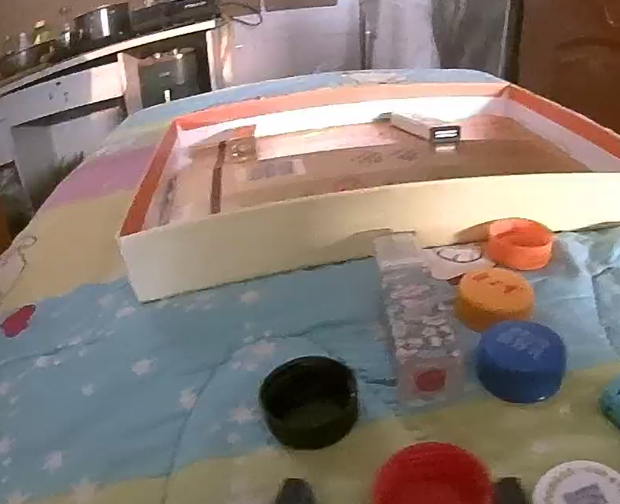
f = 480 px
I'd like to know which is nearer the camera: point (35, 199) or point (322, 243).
point (322, 243)
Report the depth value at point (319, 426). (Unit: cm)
12.9
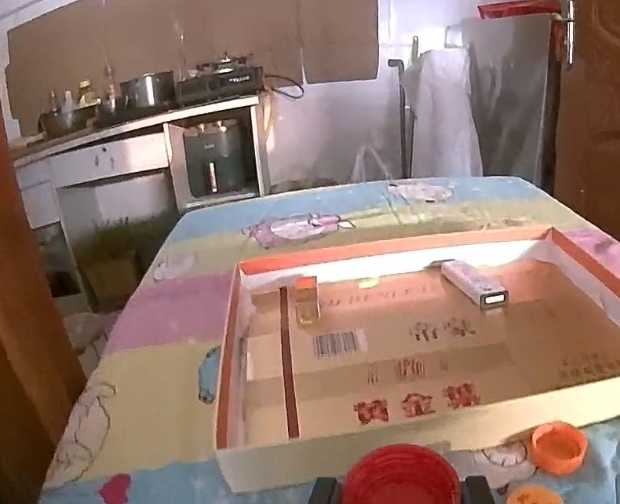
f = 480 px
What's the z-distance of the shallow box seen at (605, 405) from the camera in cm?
22.4
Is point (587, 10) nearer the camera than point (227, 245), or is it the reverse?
point (227, 245)
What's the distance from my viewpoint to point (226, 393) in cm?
27.1
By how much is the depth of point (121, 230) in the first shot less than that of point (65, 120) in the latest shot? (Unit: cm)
150.5
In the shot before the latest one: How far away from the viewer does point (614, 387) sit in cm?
12.2
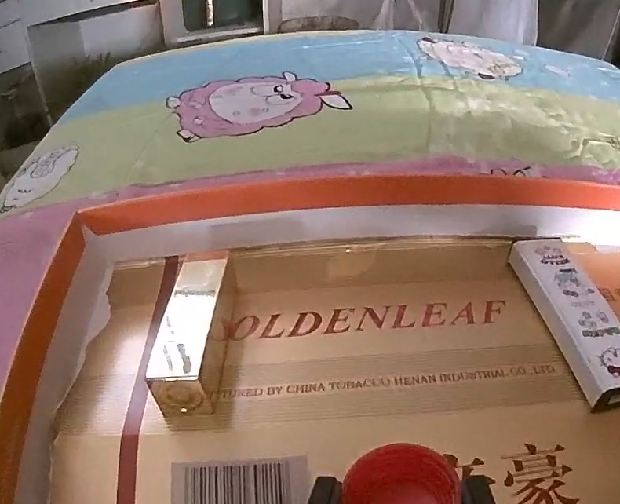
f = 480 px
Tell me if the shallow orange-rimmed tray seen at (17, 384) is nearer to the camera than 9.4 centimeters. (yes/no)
no
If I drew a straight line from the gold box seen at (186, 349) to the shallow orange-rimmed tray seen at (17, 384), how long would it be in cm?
6.0
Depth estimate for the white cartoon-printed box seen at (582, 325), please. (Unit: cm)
14.4
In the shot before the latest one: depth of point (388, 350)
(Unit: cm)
31.7
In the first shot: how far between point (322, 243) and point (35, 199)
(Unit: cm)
197.4
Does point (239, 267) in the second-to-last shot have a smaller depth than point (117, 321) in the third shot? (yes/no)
no
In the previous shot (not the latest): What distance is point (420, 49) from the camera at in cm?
208.7
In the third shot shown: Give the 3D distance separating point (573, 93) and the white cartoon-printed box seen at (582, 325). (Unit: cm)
28.8
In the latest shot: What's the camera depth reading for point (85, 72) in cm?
165.8
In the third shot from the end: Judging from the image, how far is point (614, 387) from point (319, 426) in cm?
9.2
